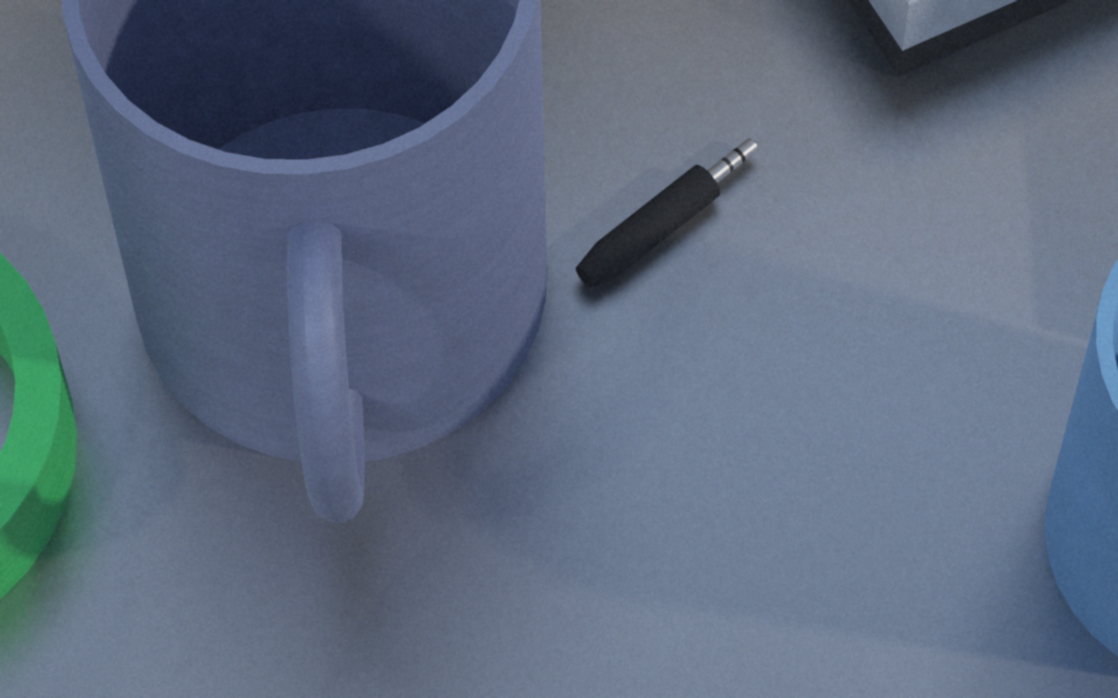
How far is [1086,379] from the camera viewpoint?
62.5cm

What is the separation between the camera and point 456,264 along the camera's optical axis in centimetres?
63.9

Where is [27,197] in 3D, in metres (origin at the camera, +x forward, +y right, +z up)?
(0.722, -0.114, 0.032)

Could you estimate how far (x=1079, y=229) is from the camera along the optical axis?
71.6 cm

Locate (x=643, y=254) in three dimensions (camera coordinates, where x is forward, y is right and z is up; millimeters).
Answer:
(709, 18, 20)

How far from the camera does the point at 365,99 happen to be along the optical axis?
0.72 metres

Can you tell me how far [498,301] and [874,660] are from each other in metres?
0.10

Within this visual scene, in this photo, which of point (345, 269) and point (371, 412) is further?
point (371, 412)

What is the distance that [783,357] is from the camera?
70.2cm

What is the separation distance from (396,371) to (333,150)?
0.08 metres

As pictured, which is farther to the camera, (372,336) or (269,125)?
(269,125)

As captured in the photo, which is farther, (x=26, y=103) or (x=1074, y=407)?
(x=26, y=103)

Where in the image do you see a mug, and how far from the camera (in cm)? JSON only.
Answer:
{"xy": [324, 227], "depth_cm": 60.6}

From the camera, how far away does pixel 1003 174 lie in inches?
28.47

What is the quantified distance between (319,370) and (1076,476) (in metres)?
0.15

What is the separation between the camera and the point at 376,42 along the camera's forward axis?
0.70 metres

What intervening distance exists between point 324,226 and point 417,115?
0.399 feet

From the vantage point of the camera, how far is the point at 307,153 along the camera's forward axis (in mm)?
722
